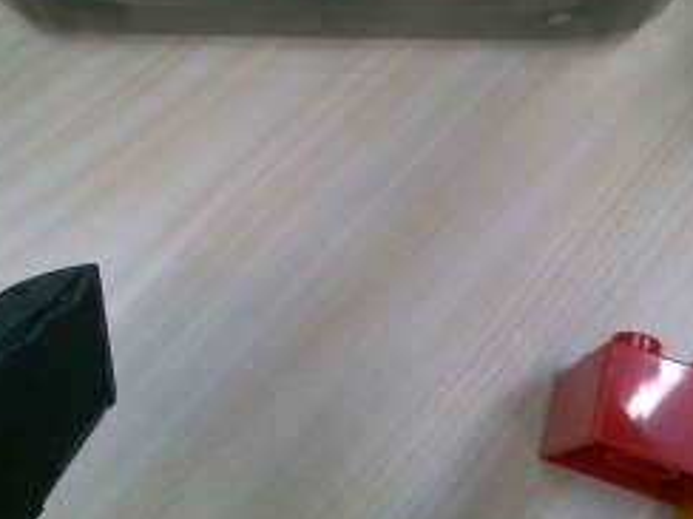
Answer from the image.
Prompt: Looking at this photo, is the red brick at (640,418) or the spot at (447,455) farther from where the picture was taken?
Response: spot at (447,455)

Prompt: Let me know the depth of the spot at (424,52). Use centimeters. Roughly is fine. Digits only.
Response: 18

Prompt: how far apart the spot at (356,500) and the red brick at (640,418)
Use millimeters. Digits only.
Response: 60

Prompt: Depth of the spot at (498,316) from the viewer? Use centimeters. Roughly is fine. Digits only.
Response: 15

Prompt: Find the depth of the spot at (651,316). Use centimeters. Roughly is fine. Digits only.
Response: 15

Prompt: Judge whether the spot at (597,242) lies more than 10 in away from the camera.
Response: no

